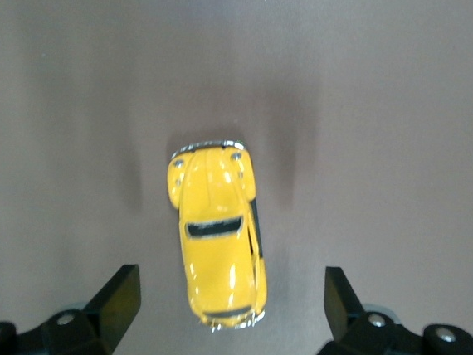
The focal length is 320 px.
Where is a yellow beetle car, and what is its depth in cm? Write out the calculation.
Pixel: (211, 178)
Endpoints: (206, 142), (228, 327)
Apparent span = √((228 − 206)² + (327 − 142)²) = 186 px
True span ≈ 10.4 cm
Distance = focal length × true span / apparent span = 320 × 10.4 / 186 = 17.9 cm
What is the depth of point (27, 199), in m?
0.18
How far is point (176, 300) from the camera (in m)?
0.20
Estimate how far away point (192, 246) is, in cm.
16.3
